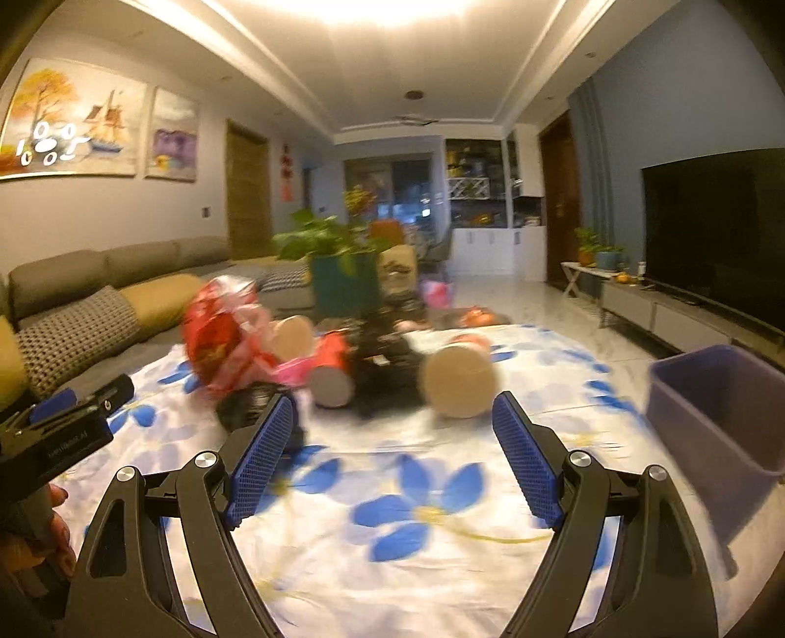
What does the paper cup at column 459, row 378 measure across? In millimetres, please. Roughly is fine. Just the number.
68
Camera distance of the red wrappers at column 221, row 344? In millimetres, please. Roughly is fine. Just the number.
246
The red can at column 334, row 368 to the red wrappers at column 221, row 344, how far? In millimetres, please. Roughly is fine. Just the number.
111
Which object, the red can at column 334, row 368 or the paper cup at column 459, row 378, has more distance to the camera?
red can
